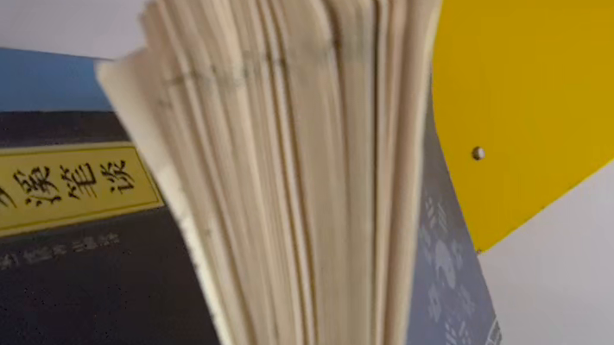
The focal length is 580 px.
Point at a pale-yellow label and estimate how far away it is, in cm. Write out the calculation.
Location: (0, 193)
Edge pixels: (32, 147), (45, 228)
Size in the image = √((45 - 32)² + (228 - 147)²) = 82 px
True size ≈ 3.0 cm
Depth = focal length × true size / size in the image = 580 × 3.0 / 82 = 21.2 cm
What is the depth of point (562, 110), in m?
0.244
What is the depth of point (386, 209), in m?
0.068
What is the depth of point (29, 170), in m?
0.211
